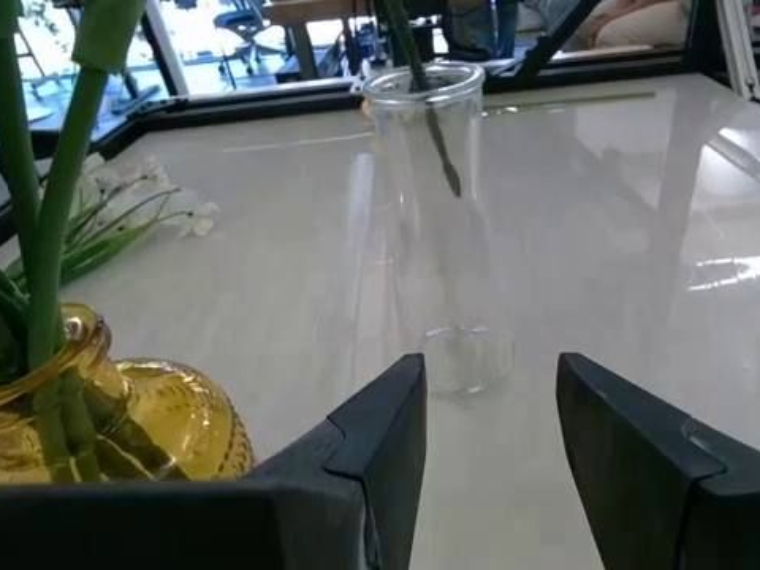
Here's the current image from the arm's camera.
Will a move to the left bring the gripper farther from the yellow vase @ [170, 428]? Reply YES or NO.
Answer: NO
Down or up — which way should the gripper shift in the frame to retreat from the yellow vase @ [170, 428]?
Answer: Up
